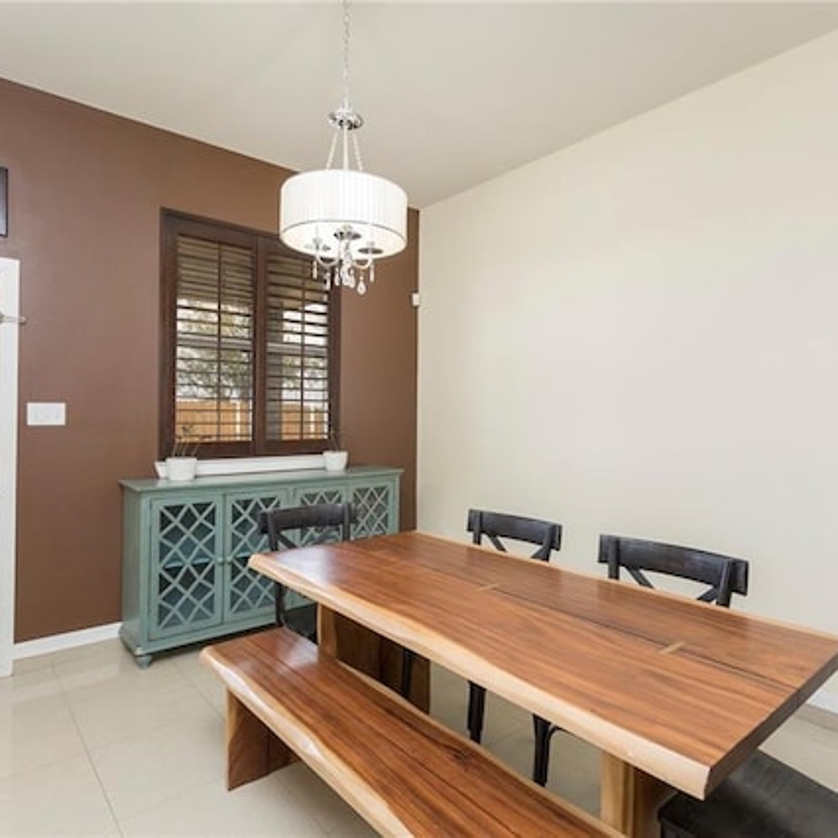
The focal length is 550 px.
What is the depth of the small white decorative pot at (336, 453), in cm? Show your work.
Endpoints: (332, 429), (332, 472)
Actual size: about 30.1 cm
Apparent size = 472 - 429 = 43 px
Distance from the camera = focal length * actual size / apparent size = 550 * 30.1 / 43 = 385.0 cm
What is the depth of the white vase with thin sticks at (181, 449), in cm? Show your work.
Endpoints: (184, 424), (184, 481)
Actual size: about 33.6 cm
Apparent size = 481 - 424 = 57 px
Distance from the camera = focal length * actual size / apparent size = 550 * 33.6 / 57 = 324.2 cm
